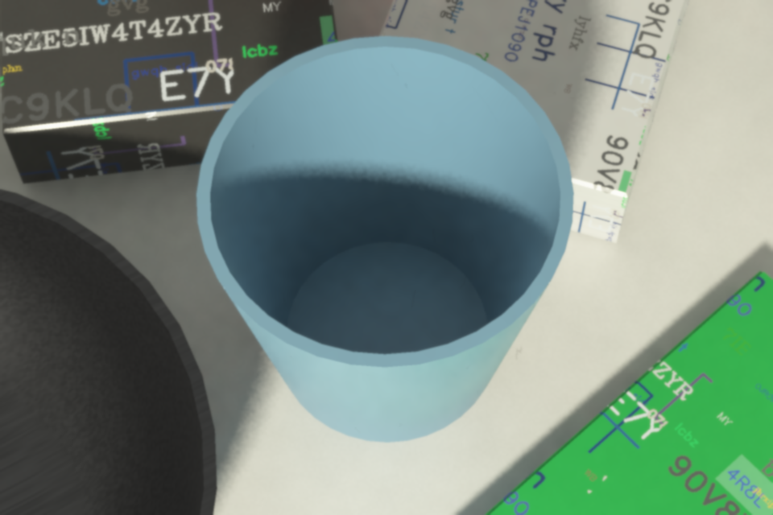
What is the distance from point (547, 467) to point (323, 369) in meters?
0.079

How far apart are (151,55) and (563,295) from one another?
0.420 feet

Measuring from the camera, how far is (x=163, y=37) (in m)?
0.457

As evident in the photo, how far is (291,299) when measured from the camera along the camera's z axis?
44.7 cm

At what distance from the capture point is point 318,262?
45.2cm

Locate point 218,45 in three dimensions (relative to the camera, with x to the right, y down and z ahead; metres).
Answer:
(-0.045, -0.057, 0.456)

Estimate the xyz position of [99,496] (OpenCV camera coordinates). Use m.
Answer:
(-0.071, 0.060, 0.420)

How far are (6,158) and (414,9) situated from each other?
0.399ft

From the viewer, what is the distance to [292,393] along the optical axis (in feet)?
1.447

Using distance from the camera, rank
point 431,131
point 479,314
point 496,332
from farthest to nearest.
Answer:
1. point 479,314
2. point 431,131
3. point 496,332

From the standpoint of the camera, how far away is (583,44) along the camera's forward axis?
1.499ft

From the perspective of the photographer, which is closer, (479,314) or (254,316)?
(254,316)

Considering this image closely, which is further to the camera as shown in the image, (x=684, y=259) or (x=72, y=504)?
(x=684, y=259)

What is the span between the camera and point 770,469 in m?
0.421

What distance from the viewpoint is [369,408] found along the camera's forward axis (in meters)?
0.398

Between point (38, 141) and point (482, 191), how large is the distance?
12.1 cm

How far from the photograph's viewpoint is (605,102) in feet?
1.472
